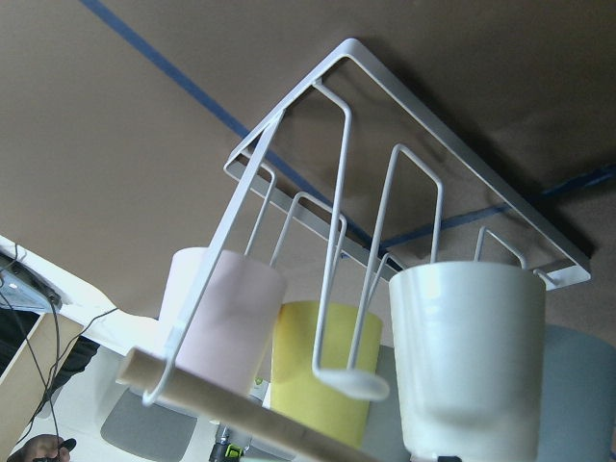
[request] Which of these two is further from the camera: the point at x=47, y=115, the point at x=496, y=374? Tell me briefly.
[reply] The point at x=47, y=115, by depth.
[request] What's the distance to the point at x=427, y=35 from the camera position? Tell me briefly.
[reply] Around 21.2 centimetres.
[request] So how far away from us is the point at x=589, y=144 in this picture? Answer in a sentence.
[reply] I'd estimate 23.7 centimetres.
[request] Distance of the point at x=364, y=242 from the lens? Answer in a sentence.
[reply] I'd estimate 35.9 centimetres.
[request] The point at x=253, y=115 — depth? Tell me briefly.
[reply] 28.1 centimetres or so.
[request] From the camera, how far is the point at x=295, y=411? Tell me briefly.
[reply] About 26.9 centimetres.
